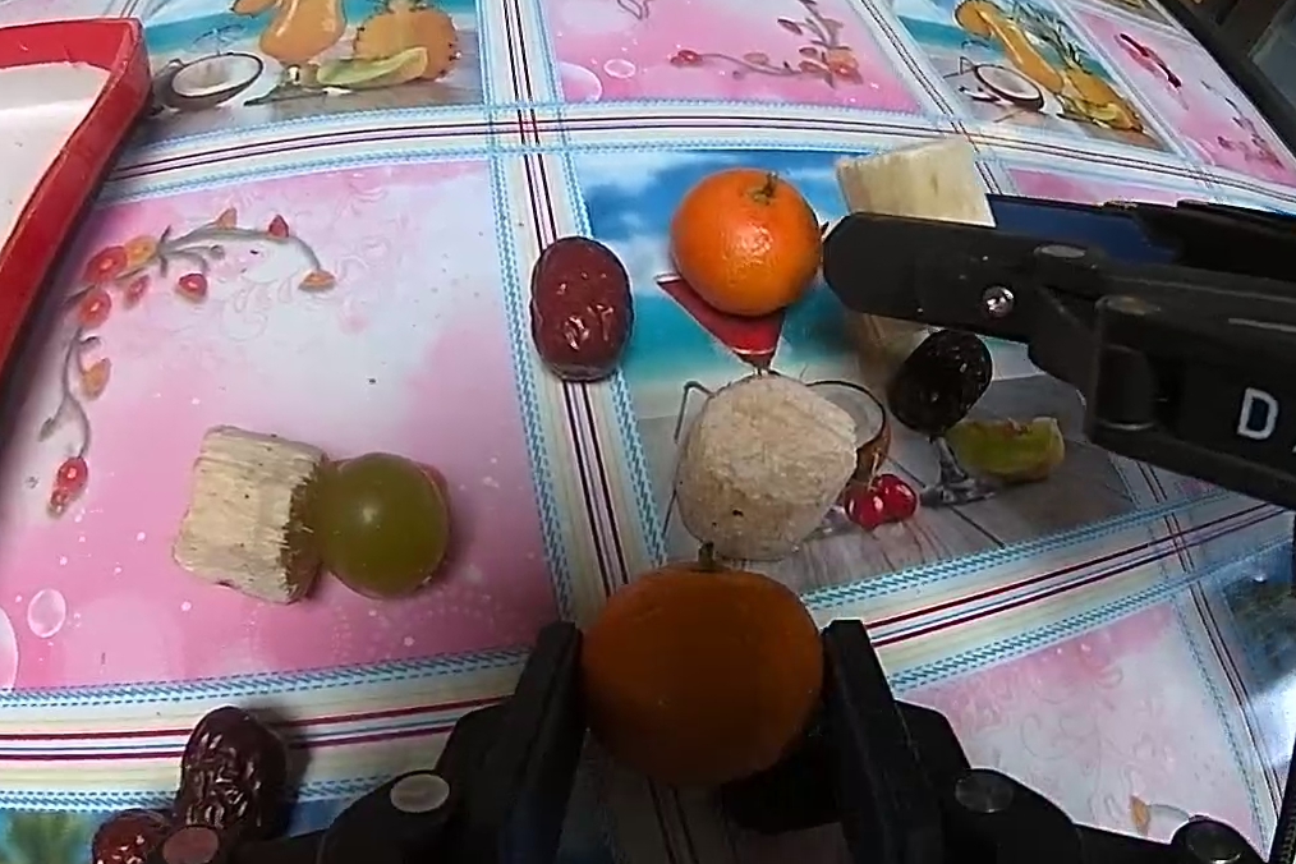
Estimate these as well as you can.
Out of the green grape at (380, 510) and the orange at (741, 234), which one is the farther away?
The orange
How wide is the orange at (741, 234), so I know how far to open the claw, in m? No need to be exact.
0.03 metres
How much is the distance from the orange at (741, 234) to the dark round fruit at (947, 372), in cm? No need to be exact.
5 centimetres
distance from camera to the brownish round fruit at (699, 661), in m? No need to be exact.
0.10 metres
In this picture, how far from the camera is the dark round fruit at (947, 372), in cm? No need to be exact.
17 centimetres
